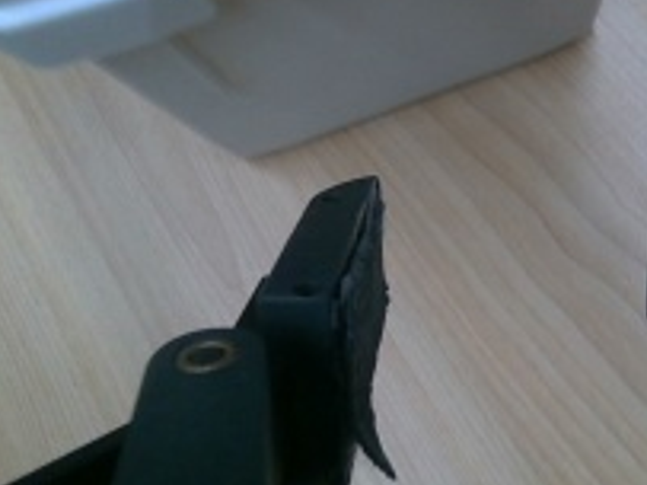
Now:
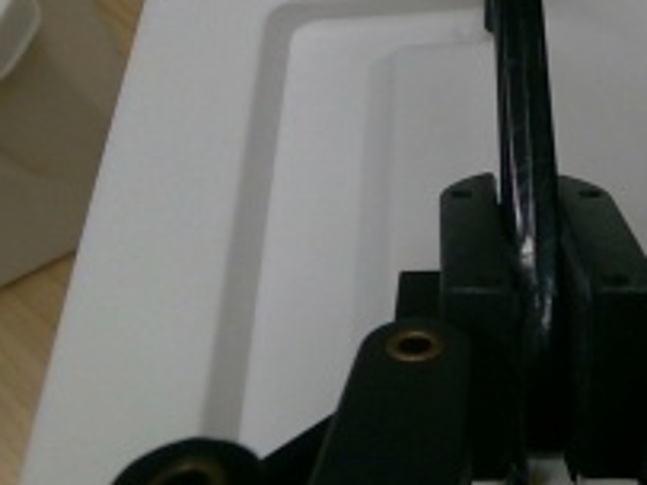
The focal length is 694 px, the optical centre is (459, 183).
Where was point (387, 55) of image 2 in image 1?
out of view
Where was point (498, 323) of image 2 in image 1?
on the gripper
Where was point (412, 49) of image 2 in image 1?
out of view
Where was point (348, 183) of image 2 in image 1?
out of view
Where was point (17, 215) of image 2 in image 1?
[497, 21]
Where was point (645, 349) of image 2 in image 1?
on the gripper
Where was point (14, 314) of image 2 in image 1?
[427, 129]
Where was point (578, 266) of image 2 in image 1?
on the gripper
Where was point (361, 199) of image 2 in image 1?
out of view
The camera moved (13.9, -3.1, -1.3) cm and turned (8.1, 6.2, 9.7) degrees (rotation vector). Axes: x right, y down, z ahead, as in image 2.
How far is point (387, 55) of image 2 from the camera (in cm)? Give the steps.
In image 1: out of view, so can't triangulate
Estimated depth ≈ 16.5 cm
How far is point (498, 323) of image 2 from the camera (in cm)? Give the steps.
In image 1: it moves with the camera, so can't triangulate
Estimated depth ≈ 7.6 cm
